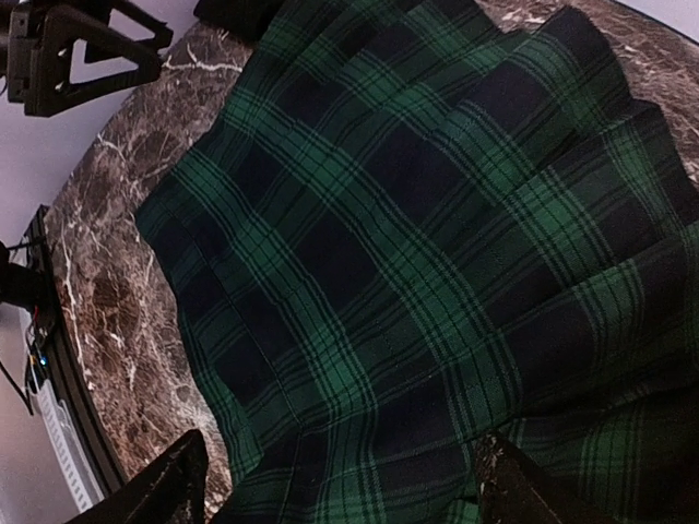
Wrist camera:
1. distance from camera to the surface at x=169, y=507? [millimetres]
64 mm
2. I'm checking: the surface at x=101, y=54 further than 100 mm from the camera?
Yes
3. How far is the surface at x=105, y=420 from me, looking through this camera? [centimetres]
32.8 cm
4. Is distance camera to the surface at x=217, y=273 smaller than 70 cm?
Yes
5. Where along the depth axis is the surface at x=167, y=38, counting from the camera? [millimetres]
241 mm
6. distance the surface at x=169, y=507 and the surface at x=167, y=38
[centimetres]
30.9 cm
